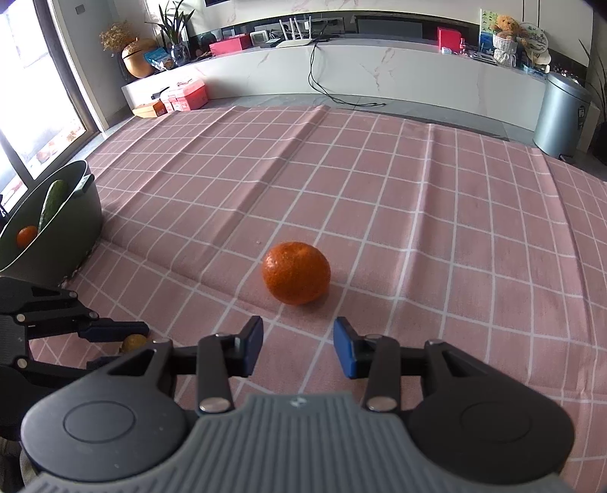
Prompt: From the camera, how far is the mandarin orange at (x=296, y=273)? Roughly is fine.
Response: 0.18m

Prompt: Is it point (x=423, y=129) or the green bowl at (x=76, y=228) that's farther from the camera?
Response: Point (x=423, y=129)

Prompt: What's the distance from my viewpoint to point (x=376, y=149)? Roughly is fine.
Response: 0.32m

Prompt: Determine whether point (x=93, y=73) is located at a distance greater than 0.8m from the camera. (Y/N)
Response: Y

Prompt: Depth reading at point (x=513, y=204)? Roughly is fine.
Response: 0.23m

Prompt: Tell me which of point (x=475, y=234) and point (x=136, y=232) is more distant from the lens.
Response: Point (x=136, y=232)

